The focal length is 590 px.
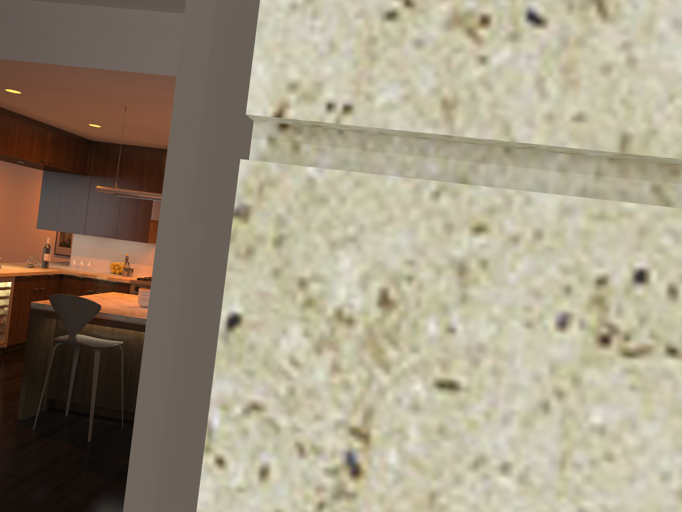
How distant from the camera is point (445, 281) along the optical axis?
24 cm

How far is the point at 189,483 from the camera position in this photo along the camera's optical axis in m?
0.33

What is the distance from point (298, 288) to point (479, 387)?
0.28 ft

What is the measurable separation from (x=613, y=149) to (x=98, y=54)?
4231mm

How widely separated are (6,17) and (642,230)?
15.4 ft

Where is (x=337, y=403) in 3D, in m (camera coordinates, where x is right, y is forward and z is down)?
(0.00, 0.25, 0.06)

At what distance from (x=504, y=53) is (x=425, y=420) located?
6.0 inches

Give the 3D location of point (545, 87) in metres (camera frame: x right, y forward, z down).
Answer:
(0.08, 0.24, -0.07)

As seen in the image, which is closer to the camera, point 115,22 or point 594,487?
point 594,487

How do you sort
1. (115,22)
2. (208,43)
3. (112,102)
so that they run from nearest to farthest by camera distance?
1. (208,43)
2. (115,22)
3. (112,102)

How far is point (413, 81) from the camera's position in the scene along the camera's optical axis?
0.80 ft

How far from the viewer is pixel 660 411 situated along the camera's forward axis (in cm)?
23

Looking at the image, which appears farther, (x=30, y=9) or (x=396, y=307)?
(x=30, y=9)

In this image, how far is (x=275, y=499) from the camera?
0.25 m

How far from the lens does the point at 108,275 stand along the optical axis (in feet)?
24.2

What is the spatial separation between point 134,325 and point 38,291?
3154mm

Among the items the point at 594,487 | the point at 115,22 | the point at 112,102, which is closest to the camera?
the point at 594,487

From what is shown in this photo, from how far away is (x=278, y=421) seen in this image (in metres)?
0.25

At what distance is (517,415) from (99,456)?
14.4ft

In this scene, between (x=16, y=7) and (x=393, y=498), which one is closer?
(x=393, y=498)

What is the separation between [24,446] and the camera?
4.05m

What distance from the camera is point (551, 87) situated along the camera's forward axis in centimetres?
24

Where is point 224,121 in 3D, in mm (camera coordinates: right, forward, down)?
(-65, 331, -76)
